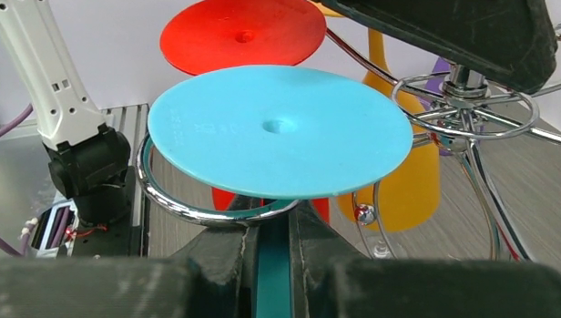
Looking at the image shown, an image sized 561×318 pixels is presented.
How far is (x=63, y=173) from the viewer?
1.491 ft

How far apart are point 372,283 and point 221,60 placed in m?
0.145

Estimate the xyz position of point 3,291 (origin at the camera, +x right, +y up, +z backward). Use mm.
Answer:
(-23, -11, -33)

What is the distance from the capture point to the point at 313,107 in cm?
12.1

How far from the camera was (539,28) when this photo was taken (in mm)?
124

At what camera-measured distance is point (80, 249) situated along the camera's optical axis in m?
0.505

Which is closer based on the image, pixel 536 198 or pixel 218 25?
pixel 218 25

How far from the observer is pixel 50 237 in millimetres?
535

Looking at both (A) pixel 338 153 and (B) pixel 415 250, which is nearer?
(A) pixel 338 153

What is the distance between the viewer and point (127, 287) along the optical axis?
33 millimetres

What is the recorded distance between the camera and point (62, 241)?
525mm

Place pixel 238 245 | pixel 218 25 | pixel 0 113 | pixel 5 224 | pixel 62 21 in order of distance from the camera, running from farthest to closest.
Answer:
pixel 0 113, pixel 62 21, pixel 5 224, pixel 218 25, pixel 238 245

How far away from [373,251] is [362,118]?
410mm

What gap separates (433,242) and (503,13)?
1.408 feet

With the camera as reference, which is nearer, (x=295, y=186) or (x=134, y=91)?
(x=295, y=186)

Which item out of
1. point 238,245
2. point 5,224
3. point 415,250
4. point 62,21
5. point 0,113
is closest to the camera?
point 238,245

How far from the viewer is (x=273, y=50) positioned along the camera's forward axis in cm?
16.7

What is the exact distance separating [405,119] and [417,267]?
8.7cm

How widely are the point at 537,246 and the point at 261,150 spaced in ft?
1.720

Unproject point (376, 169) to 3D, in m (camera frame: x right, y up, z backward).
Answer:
(0.023, -0.002, -0.095)

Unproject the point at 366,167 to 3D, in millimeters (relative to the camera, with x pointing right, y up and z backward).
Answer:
(21, -2, -96)

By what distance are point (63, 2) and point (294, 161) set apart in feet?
2.406

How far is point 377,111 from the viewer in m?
0.119
